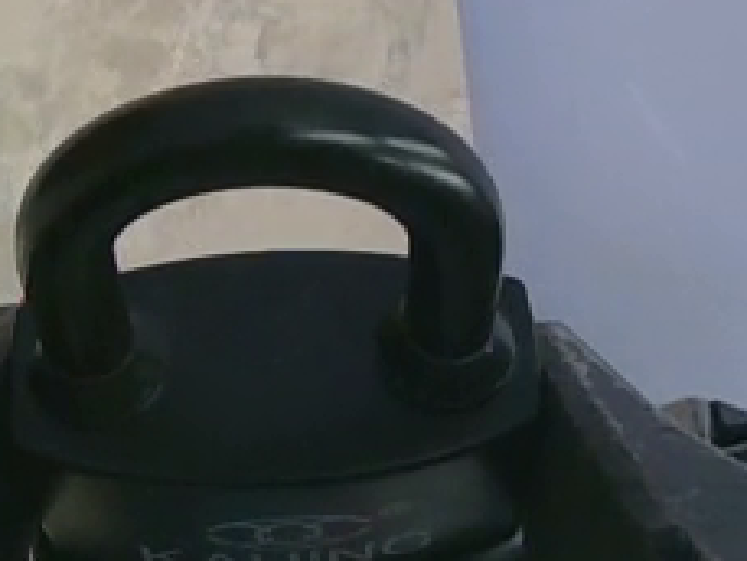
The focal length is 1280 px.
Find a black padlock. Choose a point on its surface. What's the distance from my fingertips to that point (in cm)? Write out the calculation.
Where the fingertips would meet: pixel (279, 331), depth ≈ 14.8 cm
Black padlock: pixel (282, 435), depth ≈ 11.6 cm
Ahead = object depth - fingertip depth = 11.6 - 14.8 = -3.2 cm
Right of the fingertips ≈ 0.2 cm
Down from the fingertips ≈ 0.4 cm
Distance = √(ahead² + right² + down²) = √((-3.2)² + 0.2² + 0.4²) = 3.2 cm
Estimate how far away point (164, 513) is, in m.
0.12
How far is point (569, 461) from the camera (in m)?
0.11
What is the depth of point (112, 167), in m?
0.10
